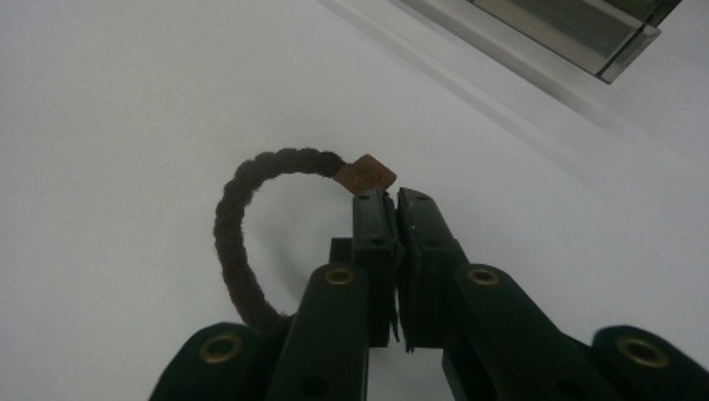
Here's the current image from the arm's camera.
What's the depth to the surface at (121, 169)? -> 17.4 cm
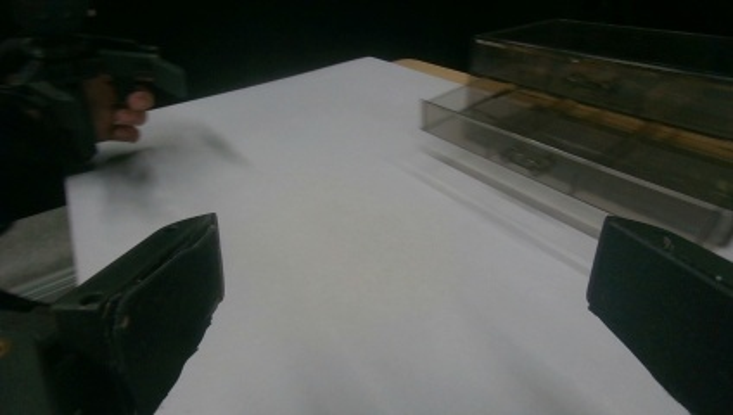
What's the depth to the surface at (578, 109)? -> 30.8 cm
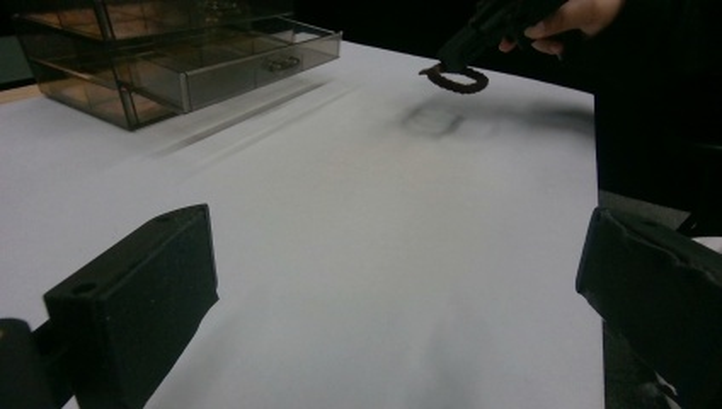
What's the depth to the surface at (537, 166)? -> 32.7 cm
